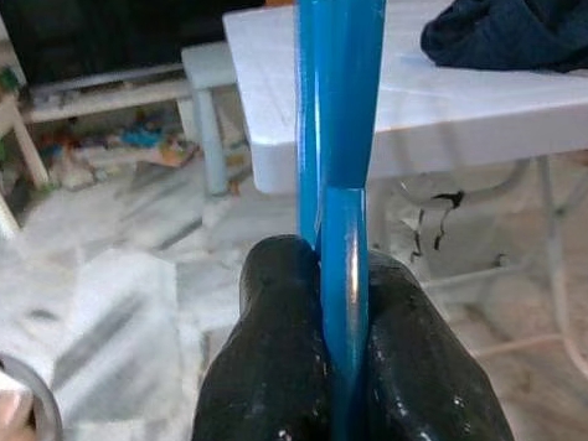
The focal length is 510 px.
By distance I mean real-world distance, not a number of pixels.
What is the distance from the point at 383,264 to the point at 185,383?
111.9 centimetres

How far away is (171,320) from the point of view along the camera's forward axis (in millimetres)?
1301

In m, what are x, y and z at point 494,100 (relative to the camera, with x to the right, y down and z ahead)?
(0.154, -0.092, 0.393)

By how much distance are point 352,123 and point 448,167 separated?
323 mm

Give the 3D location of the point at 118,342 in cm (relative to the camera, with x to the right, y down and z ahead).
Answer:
(-43.5, 30.3, 125.0)

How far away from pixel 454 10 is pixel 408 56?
72 mm

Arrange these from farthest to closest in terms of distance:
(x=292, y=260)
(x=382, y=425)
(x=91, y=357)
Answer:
(x=91, y=357)
(x=292, y=260)
(x=382, y=425)

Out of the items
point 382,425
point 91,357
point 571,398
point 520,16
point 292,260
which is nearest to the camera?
point 382,425

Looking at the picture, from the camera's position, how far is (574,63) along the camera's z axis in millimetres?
437

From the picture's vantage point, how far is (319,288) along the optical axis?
0.077 meters

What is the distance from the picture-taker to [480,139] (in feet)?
1.221

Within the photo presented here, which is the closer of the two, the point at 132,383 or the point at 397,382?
the point at 397,382

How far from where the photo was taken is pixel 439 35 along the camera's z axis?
0.483 metres

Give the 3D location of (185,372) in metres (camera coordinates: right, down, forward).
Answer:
(-0.246, 0.345, 1.142)

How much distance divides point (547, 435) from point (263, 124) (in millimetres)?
837

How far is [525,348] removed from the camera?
1071 millimetres

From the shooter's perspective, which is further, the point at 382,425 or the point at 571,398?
the point at 571,398

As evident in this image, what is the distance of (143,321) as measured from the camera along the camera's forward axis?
1306 millimetres

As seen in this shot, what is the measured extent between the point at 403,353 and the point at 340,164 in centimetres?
2.8

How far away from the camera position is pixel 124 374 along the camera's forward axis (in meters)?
1.154

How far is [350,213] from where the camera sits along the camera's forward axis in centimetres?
7.3

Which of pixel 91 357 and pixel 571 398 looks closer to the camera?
pixel 571 398

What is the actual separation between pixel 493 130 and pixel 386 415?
13.83 inches
